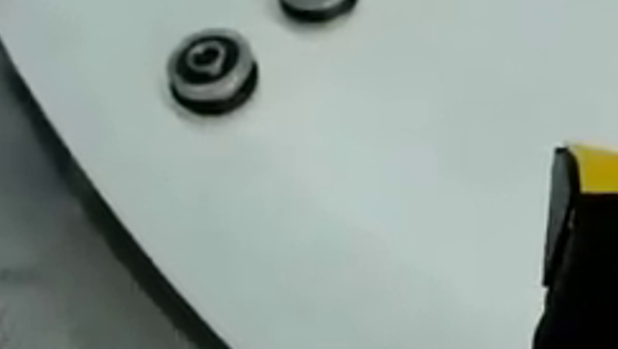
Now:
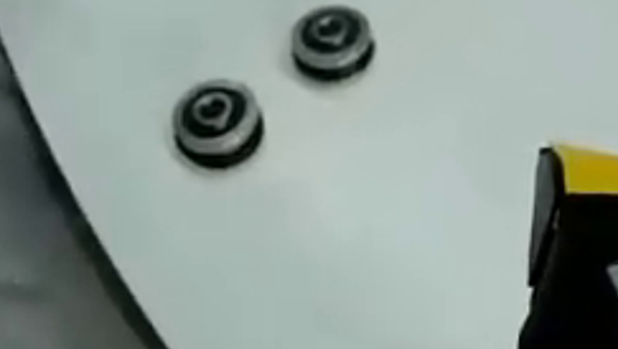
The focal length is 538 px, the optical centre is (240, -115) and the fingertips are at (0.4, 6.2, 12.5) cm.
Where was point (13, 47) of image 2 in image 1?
[2, 27]
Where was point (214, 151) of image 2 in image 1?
[210, 98]
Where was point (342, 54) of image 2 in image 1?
out of view
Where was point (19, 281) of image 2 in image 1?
[18, 264]
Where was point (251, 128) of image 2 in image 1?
[245, 73]
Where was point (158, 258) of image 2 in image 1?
[165, 211]
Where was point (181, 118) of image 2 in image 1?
[175, 67]
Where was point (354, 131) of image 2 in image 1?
[345, 73]
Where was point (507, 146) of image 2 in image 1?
[492, 89]
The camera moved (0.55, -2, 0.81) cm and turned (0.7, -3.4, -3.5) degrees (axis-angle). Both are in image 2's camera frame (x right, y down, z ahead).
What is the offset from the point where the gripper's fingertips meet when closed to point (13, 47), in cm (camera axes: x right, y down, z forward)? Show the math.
In image 1: (2, 27)
Lens distortion: too large to triangulate
Depth by eye ≈ 33.1 cm
Right of the camera ≈ -15.4 cm
Down from the camera ≈ 10.9 cm
From the fingertips = (right, down, depth) − fingertips = (-15.4, 10.9, 33.1) − (0.4, 6.2, 12.5) = (-15.8, 4.7, 20.6) cm
Would the fingertips close on that exact spot? no
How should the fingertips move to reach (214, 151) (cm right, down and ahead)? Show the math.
In image 1: (210, 98)
Lens distortion: too large to triangulate
Depth by eye ≈ 22.0 cm
Right of the camera ≈ -1.2 cm
Down from the camera ≈ 11.9 cm
From the fingertips = (right, down, depth) − fingertips = (-1.2, 11.9, 22.0) − (0.4, 6.2, 12.5) = (-1.6, 5.7, 9.5) cm
Would the fingertips close on that exact spot? no
